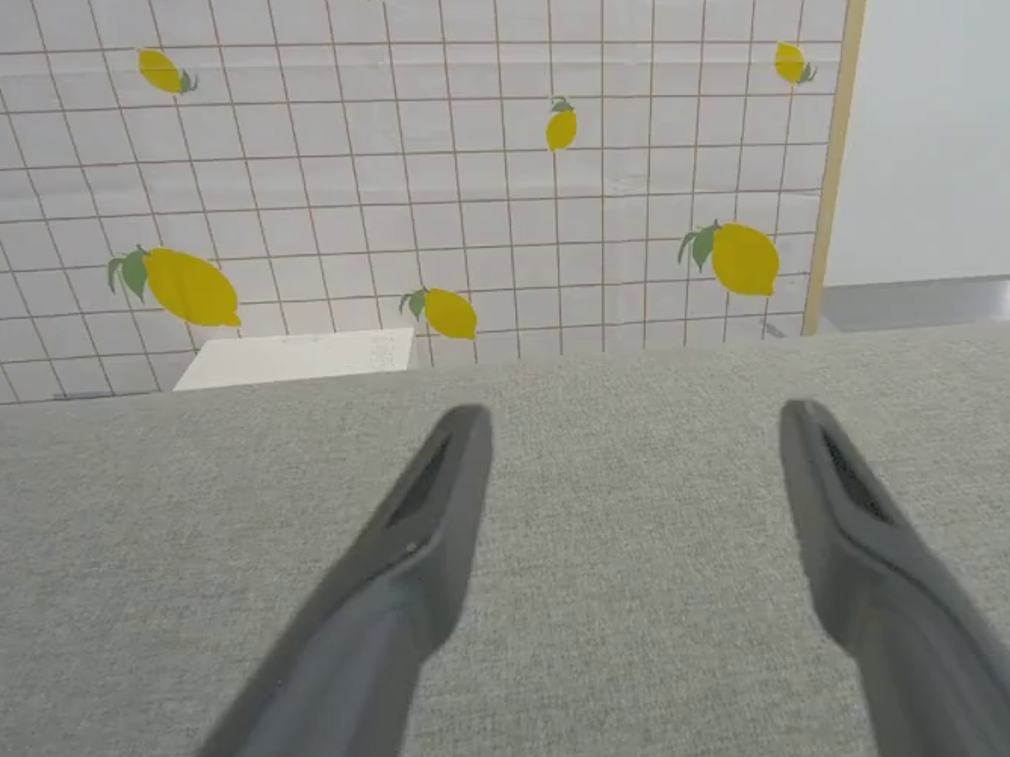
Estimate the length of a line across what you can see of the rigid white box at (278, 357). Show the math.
Physical size ≈ 23.1 cm
Edge pixels: (189, 366), (413, 345)
Size in pixels = √((413 - 189)² + (366 - 345)²) = 225 px
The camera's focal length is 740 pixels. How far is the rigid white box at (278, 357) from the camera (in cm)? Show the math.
Depth = focal length × physical size / size in pixels = 740 × 23.1 / 225 = 76.0 cm
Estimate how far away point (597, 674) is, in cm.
17.5
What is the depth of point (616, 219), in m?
0.805
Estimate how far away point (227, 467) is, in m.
0.251
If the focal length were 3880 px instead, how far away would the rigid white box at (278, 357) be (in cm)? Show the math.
Depth = focal length × physical size / size in pixels = 3880 × 23.1 / 225 = 398.3 cm
